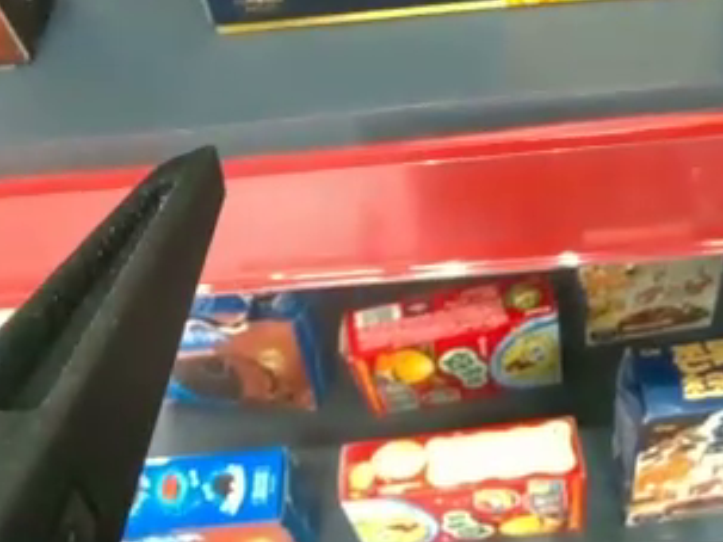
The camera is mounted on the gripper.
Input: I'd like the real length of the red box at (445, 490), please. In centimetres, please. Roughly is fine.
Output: I make the red box at (445, 490) about 14 centimetres.
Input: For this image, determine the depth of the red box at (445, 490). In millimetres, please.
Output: Its depth is about 460 millimetres.
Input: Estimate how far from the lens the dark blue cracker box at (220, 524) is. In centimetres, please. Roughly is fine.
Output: Roughly 46 centimetres from the viewpoint.
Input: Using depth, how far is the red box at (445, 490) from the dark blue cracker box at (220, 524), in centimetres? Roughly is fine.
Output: About 13 centimetres apart.
